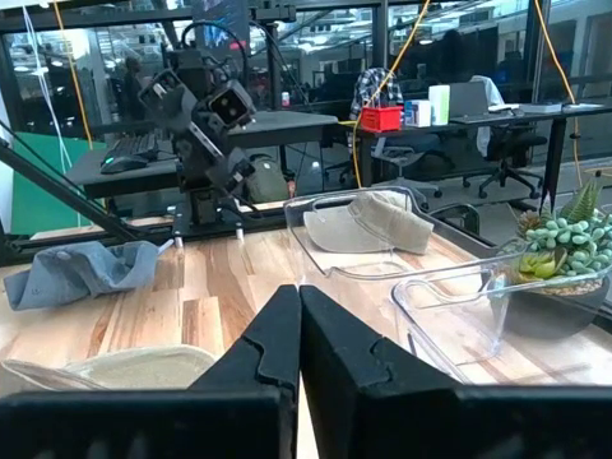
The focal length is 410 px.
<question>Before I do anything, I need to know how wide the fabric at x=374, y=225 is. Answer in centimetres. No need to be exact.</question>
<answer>roughly 9 centimetres</answer>
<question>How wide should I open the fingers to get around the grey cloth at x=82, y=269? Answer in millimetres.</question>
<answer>roughly 70 millimetres</answer>
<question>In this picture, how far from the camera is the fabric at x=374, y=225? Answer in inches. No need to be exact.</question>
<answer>roughly 25 inches</answer>
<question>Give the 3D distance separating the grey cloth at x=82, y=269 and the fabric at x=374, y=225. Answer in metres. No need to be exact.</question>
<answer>roughly 0.42 metres</answer>
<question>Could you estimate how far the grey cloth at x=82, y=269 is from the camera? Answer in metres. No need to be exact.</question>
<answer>roughly 0.53 metres</answer>
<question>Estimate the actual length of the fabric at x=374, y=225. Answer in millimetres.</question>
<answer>roughly 191 millimetres</answer>
